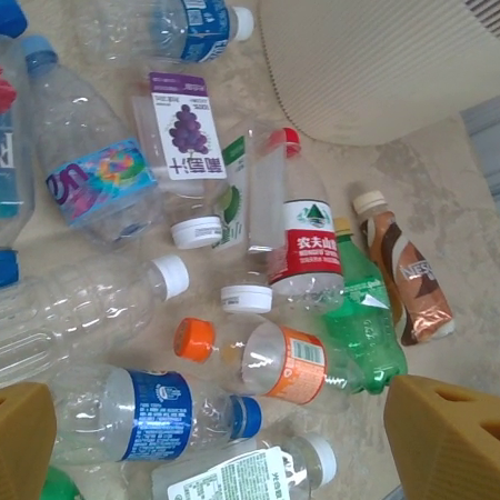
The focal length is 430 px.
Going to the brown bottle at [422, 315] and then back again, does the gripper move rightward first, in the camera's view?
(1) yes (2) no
1
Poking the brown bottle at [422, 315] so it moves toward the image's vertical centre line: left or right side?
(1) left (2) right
2
